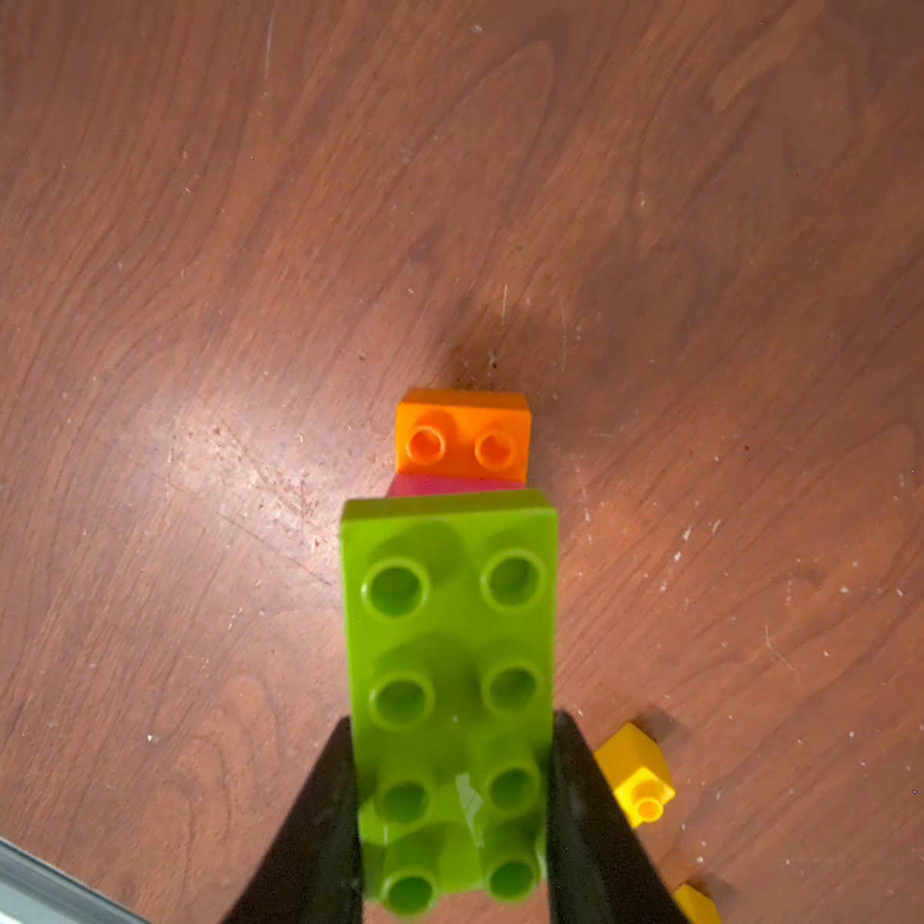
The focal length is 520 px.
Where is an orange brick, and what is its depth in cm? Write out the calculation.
Position in the image: (463, 434)
Endpoints: (395, 428), (529, 439)
Size in pixels = sqrt((529 - 395)**2 + (439 - 428)**2) = 134 px
True size ~ 3.4 cm
Depth = focal length * true size / size in pixels = 520 * 3.4 / 134 = 13.2 cm
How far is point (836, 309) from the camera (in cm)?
14.9
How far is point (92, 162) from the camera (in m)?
0.149
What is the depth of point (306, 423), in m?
0.165
